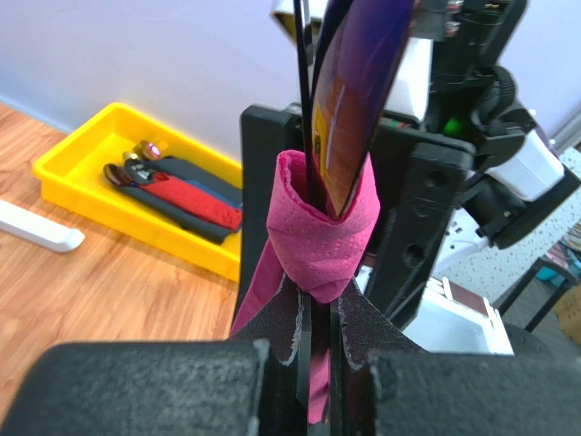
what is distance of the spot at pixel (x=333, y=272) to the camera 99 millimeters
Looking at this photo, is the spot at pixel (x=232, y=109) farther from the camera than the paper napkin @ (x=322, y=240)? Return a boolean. true
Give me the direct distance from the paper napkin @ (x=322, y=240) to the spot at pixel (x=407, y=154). 83 millimeters
